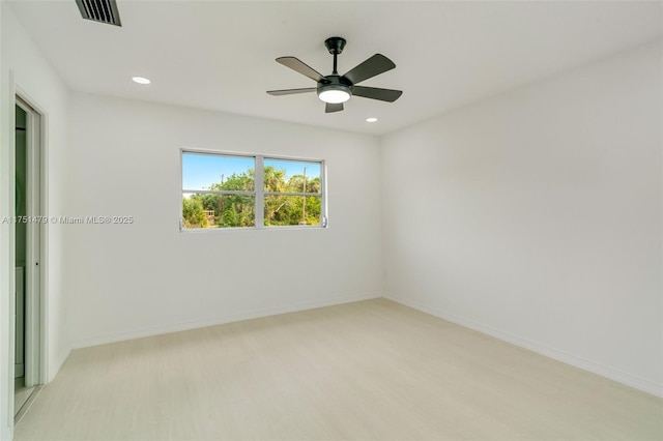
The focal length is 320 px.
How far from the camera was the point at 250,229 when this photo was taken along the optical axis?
4.18 meters

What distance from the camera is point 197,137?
149 inches

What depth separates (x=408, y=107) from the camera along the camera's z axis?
376 cm

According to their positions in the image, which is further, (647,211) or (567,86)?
(567,86)

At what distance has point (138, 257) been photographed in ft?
11.5

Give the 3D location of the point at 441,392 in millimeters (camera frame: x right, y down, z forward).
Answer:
(839, 1312, 2402)

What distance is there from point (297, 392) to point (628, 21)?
3.50 meters

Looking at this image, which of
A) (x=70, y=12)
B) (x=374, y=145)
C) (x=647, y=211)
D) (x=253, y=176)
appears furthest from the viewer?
(x=374, y=145)

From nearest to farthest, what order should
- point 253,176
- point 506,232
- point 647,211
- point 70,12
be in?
point 70,12 < point 647,211 < point 506,232 < point 253,176

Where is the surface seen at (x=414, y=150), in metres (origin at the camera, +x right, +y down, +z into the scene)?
(1.20, -1.00, 4.53)

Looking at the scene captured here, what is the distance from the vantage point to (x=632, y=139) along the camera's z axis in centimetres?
248

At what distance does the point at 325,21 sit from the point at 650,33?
2.34m

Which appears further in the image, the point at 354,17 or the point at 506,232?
the point at 506,232

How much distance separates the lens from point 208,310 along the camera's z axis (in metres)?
3.85

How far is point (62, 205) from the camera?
3027mm

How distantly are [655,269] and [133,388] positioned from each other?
4.11m

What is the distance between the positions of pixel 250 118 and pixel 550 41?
10.5ft

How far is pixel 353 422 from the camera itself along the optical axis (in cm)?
206

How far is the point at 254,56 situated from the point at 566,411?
3.47m

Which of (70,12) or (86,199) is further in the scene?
(86,199)

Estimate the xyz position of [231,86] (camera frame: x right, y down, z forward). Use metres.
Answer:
(-0.99, -1.32, 3.11)

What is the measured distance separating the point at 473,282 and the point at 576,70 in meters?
2.31

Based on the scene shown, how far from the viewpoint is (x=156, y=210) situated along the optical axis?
358cm
